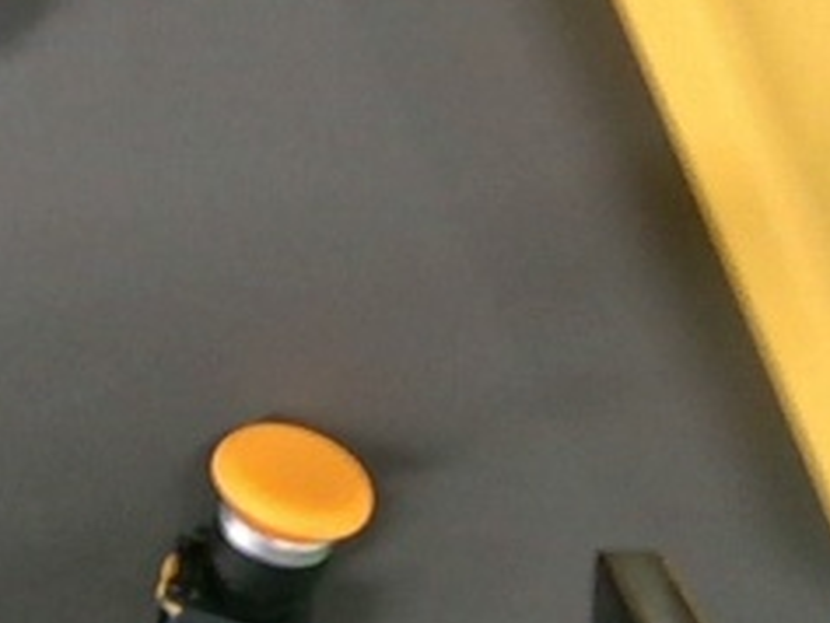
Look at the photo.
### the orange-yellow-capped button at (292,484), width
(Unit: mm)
To fit around the orange-yellow-capped button at (292,484), the fingers should spread 39 mm.

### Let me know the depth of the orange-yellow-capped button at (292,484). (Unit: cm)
In camera coordinates, the orange-yellow-capped button at (292,484) has a depth of 31.7 cm.

